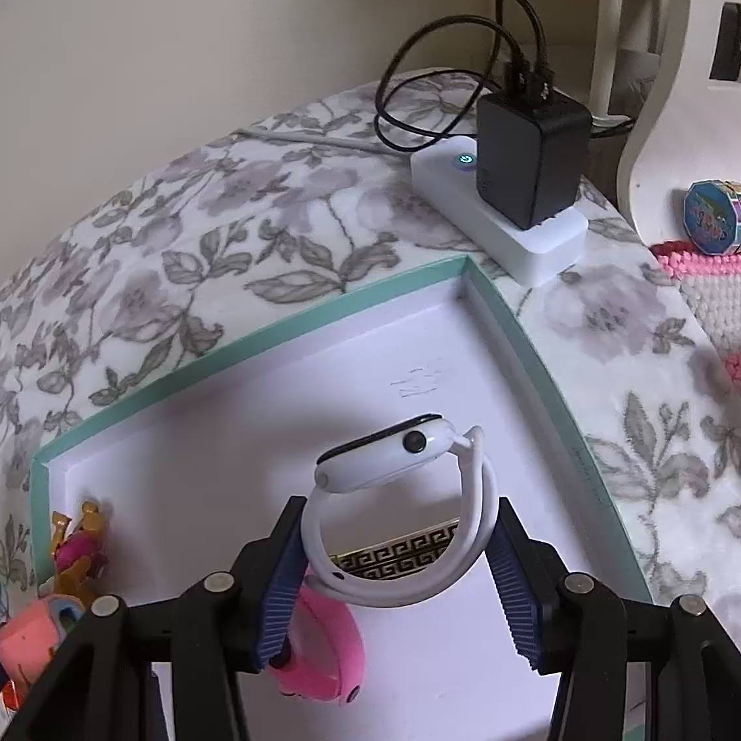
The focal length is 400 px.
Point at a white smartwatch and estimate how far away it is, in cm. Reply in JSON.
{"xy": [373, 459], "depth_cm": 9.9}
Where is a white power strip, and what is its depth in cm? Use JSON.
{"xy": [534, 255], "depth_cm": 18.7}
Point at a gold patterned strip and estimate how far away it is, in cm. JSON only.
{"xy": [399, 557], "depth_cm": 14.3}
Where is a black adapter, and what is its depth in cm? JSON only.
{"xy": [530, 149], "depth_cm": 14.0}
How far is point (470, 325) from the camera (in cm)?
20.0
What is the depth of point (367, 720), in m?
0.135
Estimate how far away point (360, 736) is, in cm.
13.2
